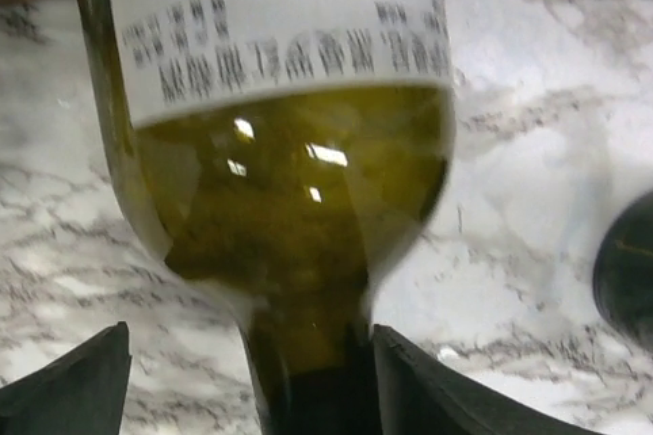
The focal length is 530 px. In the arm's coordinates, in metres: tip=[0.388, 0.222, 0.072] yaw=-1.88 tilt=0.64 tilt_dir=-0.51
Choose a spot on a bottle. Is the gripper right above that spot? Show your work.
Bottle: pixel (646, 270)
Where the gripper would land: (248, 340)
Gap right in the image ~ 0.153 m
Gap up in the image ~ 0.005 m
Image right, in the arm's axes = (cos(yaw), sin(yaw)) = (cos(-1.88), sin(-1.88)) = (-0.304, -0.953)
Image up, in the arm's axes = (-sin(yaw), cos(yaw)) = (0.953, -0.304)
Move = gap right * image right + gap up * image up = 0.153 * (-0.304, -0.953) + 0.005 * (0.953, -0.304) = (-0.042, -0.147) m
Goal = tip + move = (0.388, 0.222) + (-0.042, -0.147) = (0.346, 0.075) m
Length of the move = sqrt((-0.042)**2 + (-0.147)**2) = 0.153 m
Lined up (within 0.02 m)? 0.153 >= 0.02, so no
